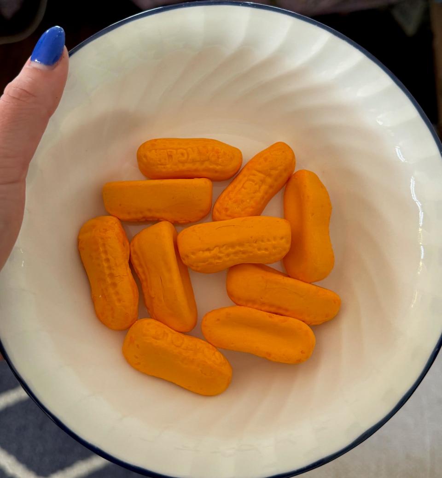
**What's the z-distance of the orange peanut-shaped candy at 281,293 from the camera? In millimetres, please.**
It's roughly 287 mm from the lens.

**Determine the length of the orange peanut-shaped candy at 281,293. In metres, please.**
Around 0.049 m, longest side.

